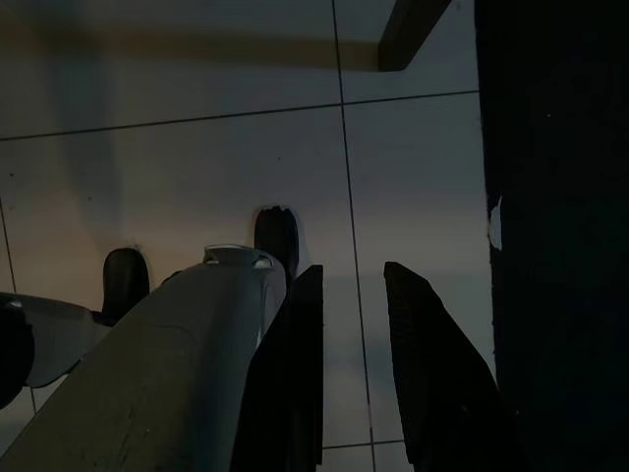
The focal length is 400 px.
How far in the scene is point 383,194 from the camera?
64.4 centimetres

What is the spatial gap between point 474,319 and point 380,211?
24.1 centimetres

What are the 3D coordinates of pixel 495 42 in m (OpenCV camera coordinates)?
(0.283, -0.298, 0.622)

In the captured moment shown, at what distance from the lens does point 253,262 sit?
0.316 m

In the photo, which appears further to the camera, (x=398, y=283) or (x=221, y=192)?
(x=221, y=192)

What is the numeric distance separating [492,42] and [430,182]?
23.7 centimetres

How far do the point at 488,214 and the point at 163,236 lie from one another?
0.533 metres

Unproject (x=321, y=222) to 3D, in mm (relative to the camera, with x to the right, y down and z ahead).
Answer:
(11, -16, 650)

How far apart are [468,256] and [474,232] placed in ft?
0.131

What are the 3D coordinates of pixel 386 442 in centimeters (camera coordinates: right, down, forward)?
(12.4, 36.4, 68.9)

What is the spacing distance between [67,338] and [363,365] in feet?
1.446

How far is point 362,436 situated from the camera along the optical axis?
690 mm

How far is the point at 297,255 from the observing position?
652mm

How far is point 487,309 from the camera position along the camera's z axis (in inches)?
26.15

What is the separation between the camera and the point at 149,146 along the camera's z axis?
636 mm

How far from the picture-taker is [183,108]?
63.1cm

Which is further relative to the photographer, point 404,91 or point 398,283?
point 404,91

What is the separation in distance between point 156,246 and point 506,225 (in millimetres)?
575

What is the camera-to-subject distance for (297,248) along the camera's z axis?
0.652 m

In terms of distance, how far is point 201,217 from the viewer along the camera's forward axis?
2.126 ft
